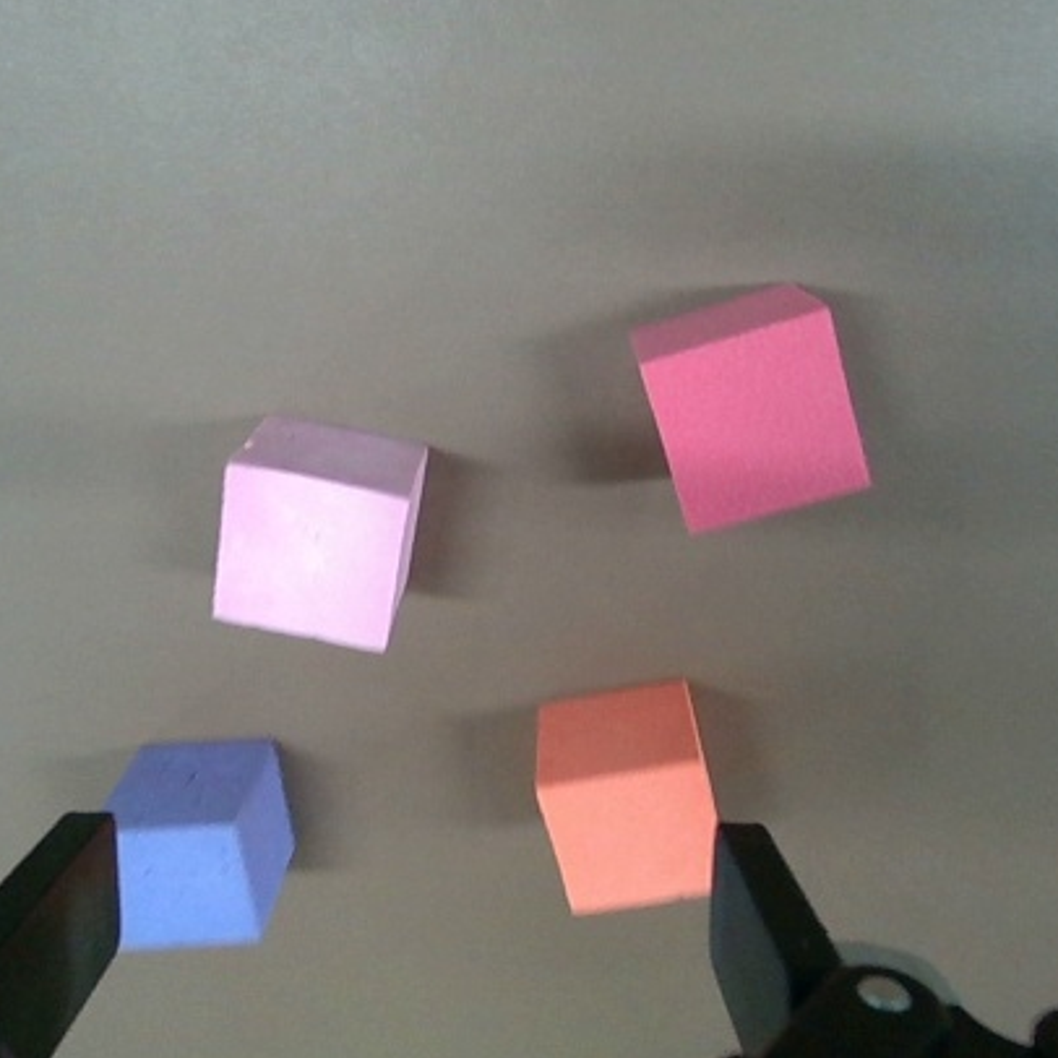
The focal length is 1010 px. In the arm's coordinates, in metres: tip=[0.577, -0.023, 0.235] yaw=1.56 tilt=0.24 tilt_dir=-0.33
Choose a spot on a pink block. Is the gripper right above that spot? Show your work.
Pink block: at (746, 386)
Going straight down, the gripper lands at: (498, 458)
Gap right in the image ~ 0.081 m
Gap up in the image ~ 0.041 m
Image right, in the arm's axes = (cos(yaw), sin(yaw)) = (cos(1.56), sin(1.56)) = (0.011, 1.000)
Image up, in the arm's axes = (-sin(yaw), cos(yaw)) = (-1.000, 0.011)
Move = gap right * image right + gap up * image up = 0.081 * (0.011, 1.000) + 0.041 * (-1.000, 0.011) = (-0.040, 0.081) m
Goal = tip + move = (0.577, -0.023) + (-0.040, 0.081) = (0.537, 0.058) m
Length of the move = sqrt((-0.040)**2 + 0.081**2) = 0.090 m
Lined up (within 0.02 m)? 0.090 >= 0.02, so no
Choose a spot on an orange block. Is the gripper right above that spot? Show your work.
Orange block: at (624, 793)
Going straight down, the gripper lands at: (498, 458)
Gap right in the image ~ 0.047 m
Gap up in the image ~ -0.112 m
Image right, in the arm's axes = (cos(yaw), sin(yaw)) = (cos(1.56), sin(1.56)) = (0.011, 1.000)
Image up, in the arm's axes = (-sin(yaw), cos(yaw)) = (-1.000, 0.011)
Move = gap right * image right + gap up * image up = 0.047 * (0.011, 1.000) + (-0.112) * (-1.000, 0.011) = (0.113, 0.046) m
Goal = tip + move = (0.577, -0.023) + (0.113, 0.046) = (0.690, 0.023) m
Length of the move = sqrt(0.113**2 + 0.046**2) = 0.122 m
Lined up (within 0.02 m)? 0.122 >= 0.02, so no
